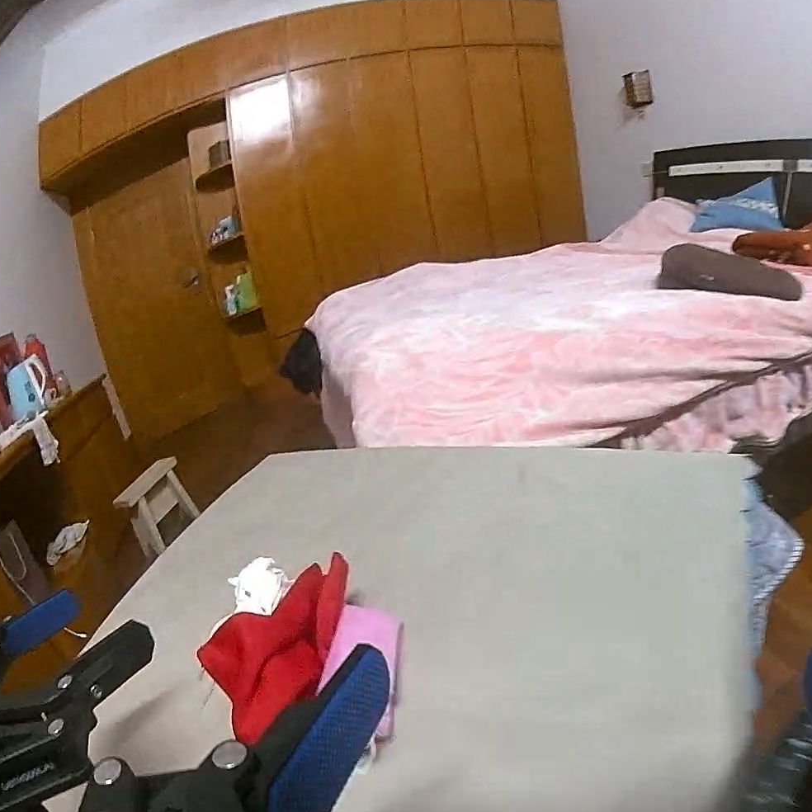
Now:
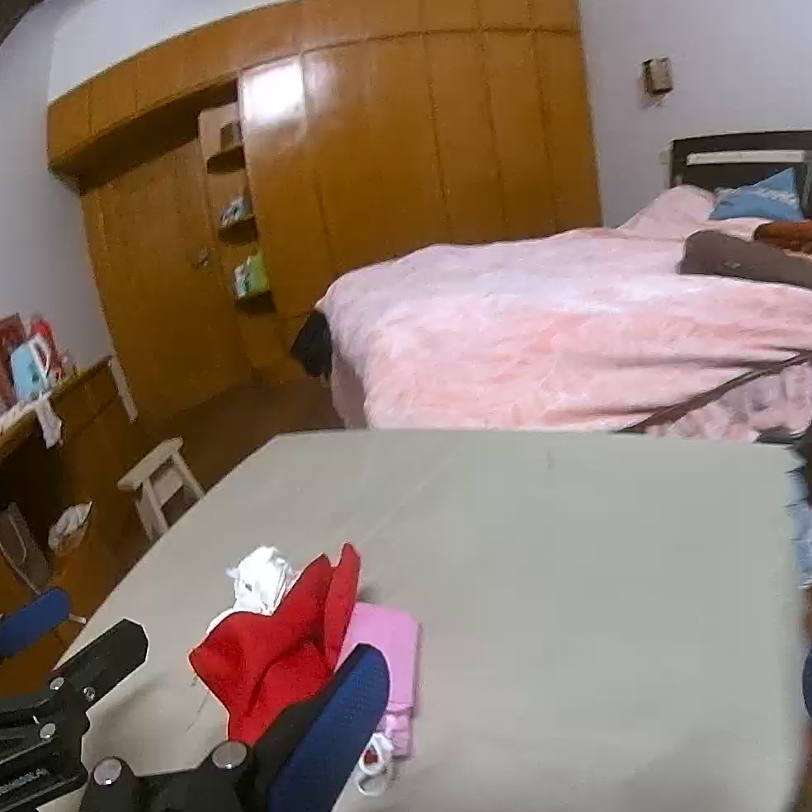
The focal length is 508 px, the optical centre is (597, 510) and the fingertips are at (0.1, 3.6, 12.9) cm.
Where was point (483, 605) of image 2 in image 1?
[459, 606]
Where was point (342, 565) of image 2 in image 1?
[331, 572]
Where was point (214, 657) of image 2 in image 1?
[218, 653]
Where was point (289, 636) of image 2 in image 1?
[285, 635]
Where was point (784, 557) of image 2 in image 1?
[732, 558]
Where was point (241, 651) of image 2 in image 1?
[242, 649]
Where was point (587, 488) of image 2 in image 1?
[556, 499]
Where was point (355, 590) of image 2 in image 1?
[343, 593]
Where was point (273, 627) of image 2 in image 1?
[271, 627]
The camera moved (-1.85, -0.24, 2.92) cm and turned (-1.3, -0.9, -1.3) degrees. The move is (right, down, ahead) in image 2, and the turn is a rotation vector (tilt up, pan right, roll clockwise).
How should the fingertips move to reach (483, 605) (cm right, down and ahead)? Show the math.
In image 1: (459, 606)
Lens distortion: too large to triangulate
Estimated depth ≈ 28.3 cm
Right of the camera ≈ -6.6 cm
Down from the camera ≈ 5.4 cm
Offset = (right, down, depth) - fingertips = (-6.6, 5.4, 28.3) - (0.1, 3.6, 12.9) = (-6.7, 1.8, 15.4) cm
Between the fingers? no
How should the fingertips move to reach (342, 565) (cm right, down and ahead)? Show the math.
In image 1: (331, 572)
Lens distortion: too large to triangulate
Estimated depth ≈ 25.4 cm
Right of the camera ≈ -14.1 cm
Down from the camera ≈ 3.0 cm
Offset = (right, down, depth) - fingertips = (-14.1, 3.0, 25.4) - (0.1, 3.6, 12.9) = (-14.2, -0.6, 12.5) cm
Between the fingers? no
